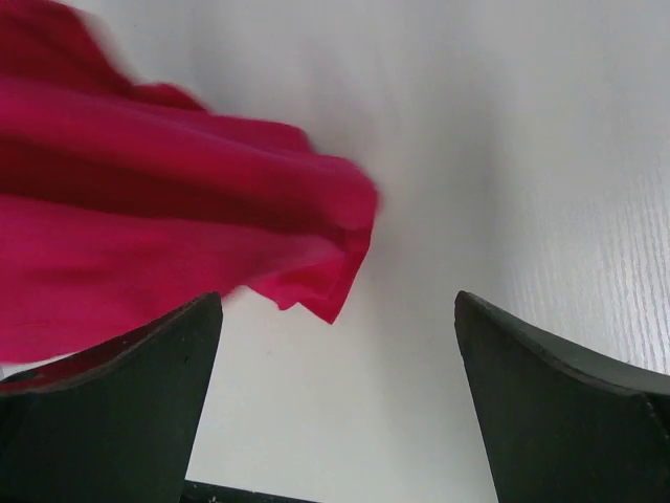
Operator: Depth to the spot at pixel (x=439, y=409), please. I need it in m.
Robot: Looks like 0.320 meters.
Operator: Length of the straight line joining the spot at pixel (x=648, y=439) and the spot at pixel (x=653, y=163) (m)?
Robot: The distance is about 0.255 meters.
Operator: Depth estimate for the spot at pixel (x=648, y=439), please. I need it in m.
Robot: About 0.056 meters from the camera.
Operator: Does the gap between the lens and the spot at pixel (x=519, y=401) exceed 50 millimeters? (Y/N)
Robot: Y
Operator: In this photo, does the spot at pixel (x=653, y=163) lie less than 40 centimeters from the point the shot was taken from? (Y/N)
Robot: Y
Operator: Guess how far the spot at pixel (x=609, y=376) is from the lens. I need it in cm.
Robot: It's 7.2 centimeters away.
